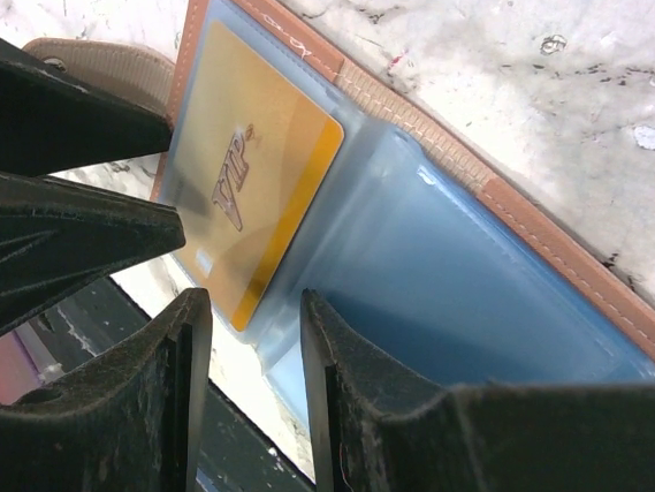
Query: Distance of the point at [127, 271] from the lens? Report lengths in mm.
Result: Close to 237 millimetres.
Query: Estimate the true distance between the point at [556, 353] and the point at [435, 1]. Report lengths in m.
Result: Close to 0.076 metres.
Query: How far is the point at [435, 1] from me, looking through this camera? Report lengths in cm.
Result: Estimated at 10.5 centimetres.
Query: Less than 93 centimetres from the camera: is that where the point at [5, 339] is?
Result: yes
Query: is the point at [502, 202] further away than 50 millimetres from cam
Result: yes
